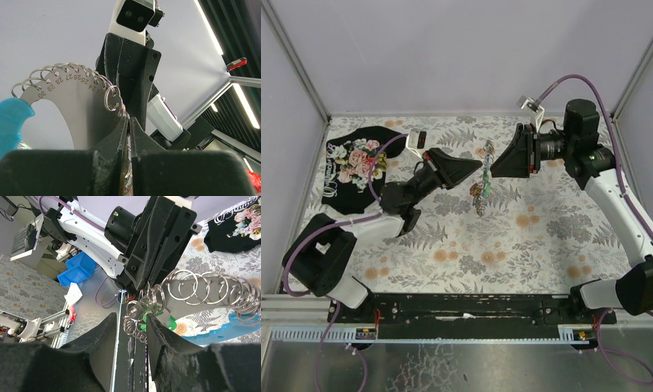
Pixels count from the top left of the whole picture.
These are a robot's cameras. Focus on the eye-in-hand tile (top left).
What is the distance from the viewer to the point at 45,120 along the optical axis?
0.698 meters

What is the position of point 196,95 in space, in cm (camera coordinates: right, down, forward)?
(34.7, -1.3, 85.8)

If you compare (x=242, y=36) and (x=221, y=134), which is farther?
(x=221, y=134)

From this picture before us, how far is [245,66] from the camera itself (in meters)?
2.128

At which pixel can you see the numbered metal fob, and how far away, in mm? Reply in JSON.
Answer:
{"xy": [67, 90], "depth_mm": 148}

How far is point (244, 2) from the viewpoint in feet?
5.292

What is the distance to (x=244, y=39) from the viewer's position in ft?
6.191

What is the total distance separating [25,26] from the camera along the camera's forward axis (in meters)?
0.609

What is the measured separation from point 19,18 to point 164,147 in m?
0.677

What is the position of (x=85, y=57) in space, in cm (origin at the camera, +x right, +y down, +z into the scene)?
(-18.8, -16.8, 69.0)

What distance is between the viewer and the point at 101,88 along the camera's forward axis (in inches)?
6.09

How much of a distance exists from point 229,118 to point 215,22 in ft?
7.171

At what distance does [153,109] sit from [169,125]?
8.8 cm

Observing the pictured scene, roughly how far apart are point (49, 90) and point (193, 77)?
2.578 feet

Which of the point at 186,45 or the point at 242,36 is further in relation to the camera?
the point at 242,36

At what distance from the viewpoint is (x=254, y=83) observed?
0.731 meters

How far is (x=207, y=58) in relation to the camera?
81.7cm

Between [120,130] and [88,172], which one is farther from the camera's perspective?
[120,130]
